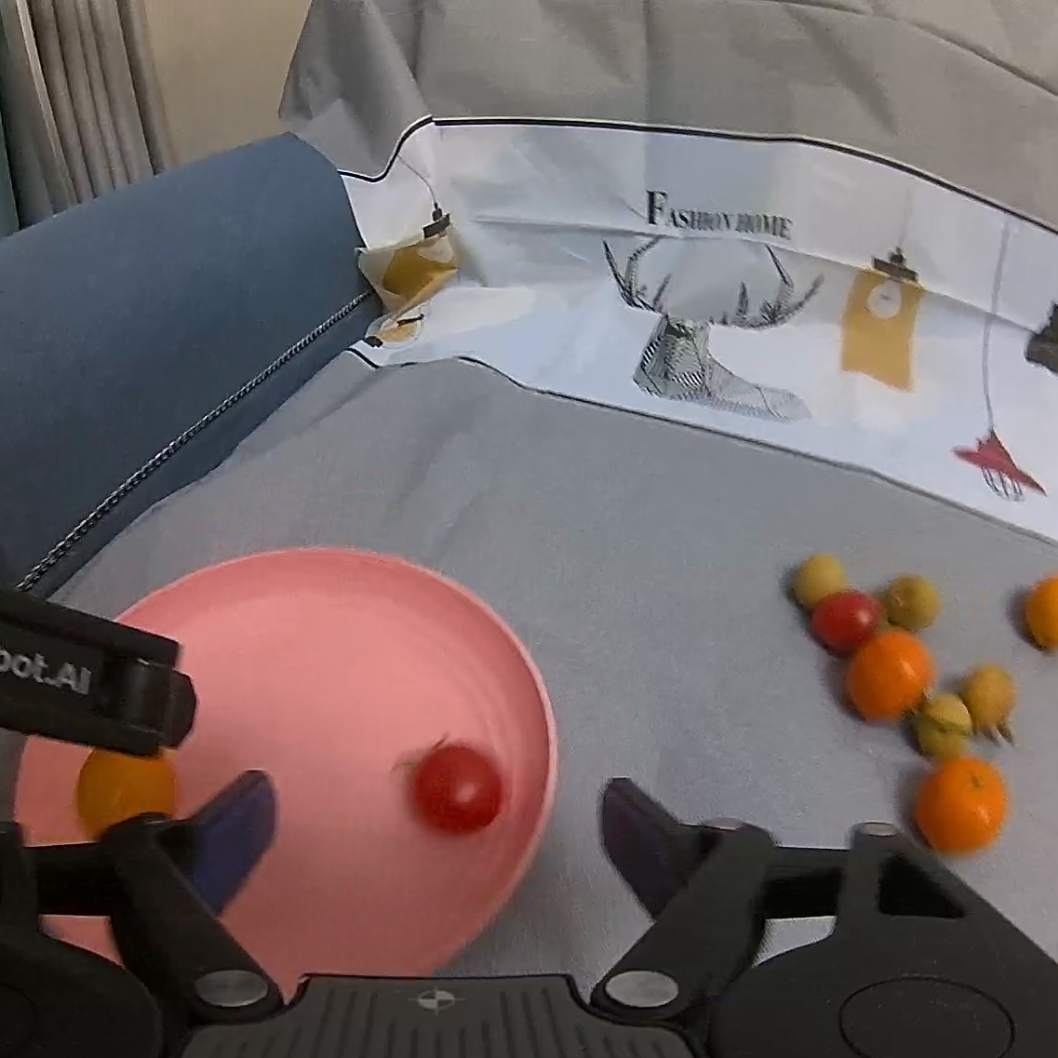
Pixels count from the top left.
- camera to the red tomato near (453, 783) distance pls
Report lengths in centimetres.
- 22.1 cm
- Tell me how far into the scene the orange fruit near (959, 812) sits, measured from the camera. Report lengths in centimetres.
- 19.2 cm
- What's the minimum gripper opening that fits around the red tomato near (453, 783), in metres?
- 0.028 m
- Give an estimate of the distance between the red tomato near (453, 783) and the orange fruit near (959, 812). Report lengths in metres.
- 0.186 m
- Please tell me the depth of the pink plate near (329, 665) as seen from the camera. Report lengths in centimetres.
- 27.8 cm
